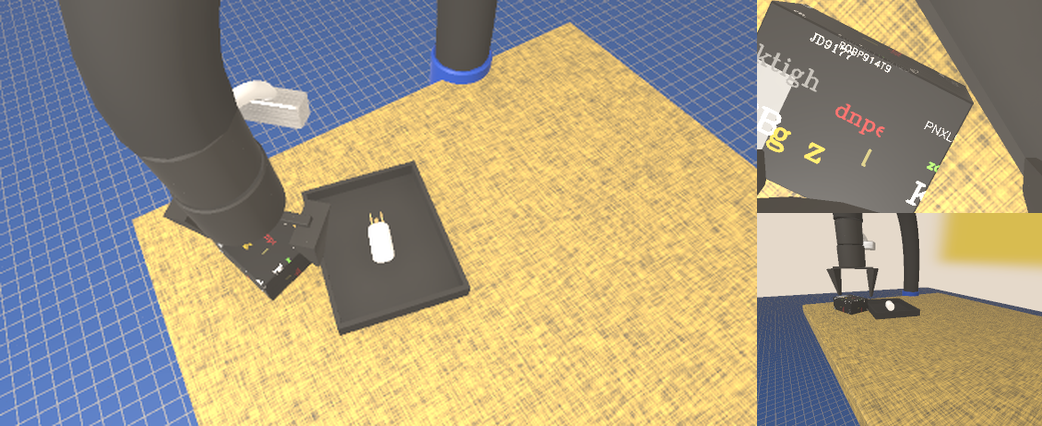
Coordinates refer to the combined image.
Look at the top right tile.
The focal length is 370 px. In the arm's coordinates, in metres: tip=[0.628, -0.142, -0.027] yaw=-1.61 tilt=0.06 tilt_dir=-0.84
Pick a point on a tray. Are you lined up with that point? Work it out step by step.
Tray: pixel (1036, 29)
Where the gripper would land: (895, 160)
Offset right in the image ≈ 0.068 m
Offset up in the image ≈ 0.055 m
Image right, in the arm's axes = (cos(yaw), sin(yaw)) = (cos(-1.61), sin(-1.61)) = (-0.039, -0.999)
Image up, in the arm's axes = (-sin(yaw), cos(yaw)) = (0.999, -0.039)
Move = offset right * image right + offset up * image up = 0.068 * (-0.039, -0.999) + 0.055 * (0.999, -0.039) = (0.052, -0.070) m
New position = tip + move = (0.628, -0.142) + (0.052, -0.070) = (0.680, -0.212) m
Length of the move = sqrt(0.052^2 + (-0.070)^2) = 0.087 m
Lined up (within 0.02 m)? 0.087 >= 0.02, so no
